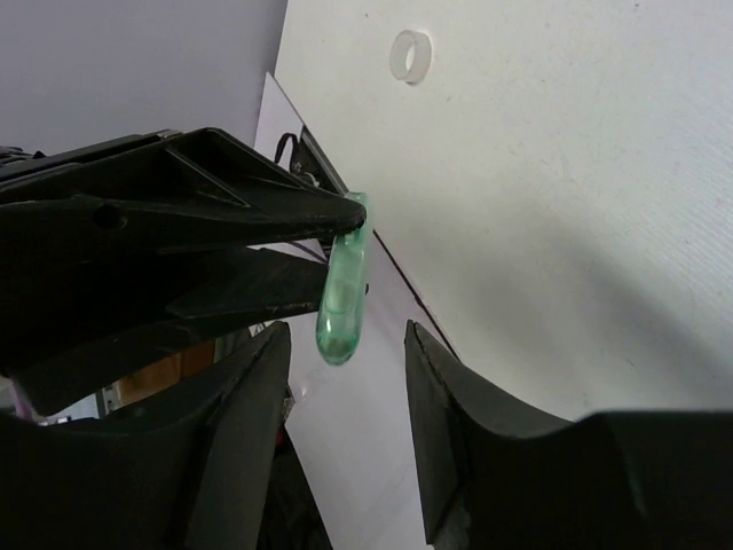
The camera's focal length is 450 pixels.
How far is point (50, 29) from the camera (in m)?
0.665
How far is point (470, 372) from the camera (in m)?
0.099
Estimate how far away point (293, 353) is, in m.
0.928
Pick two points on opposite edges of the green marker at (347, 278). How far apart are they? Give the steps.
Physical size ≈ 1.2 cm
Edge pixels: (328, 276), (365, 281)
Apparent size = √((365 - 328)² + (281 - 276)²) = 37 px
